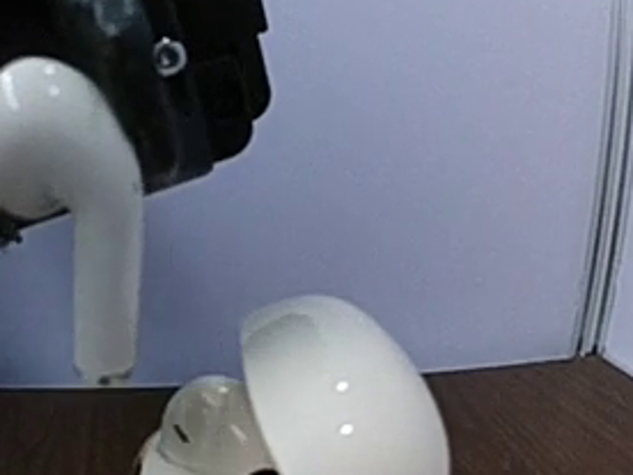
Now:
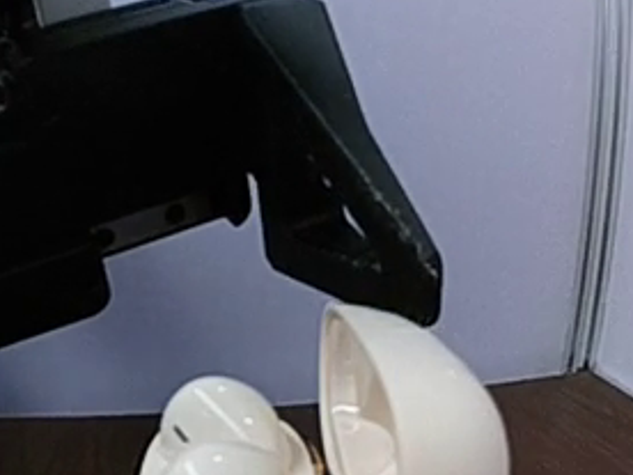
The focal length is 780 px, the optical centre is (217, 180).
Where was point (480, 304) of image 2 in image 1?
[490, 284]
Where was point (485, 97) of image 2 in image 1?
[497, 72]
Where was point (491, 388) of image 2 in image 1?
[498, 371]
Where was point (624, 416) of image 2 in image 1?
out of view
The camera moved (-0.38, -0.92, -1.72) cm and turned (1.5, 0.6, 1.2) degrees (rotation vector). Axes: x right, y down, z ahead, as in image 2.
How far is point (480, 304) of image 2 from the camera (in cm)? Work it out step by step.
In image 1: (490, 284)
Lens distortion: too large to triangulate
Depth by eye ≈ 85.5 cm
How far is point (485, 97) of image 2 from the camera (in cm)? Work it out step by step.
In image 1: (497, 72)
Lens distortion: too large to triangulate
Depth by eye ≈ 81.3 cm
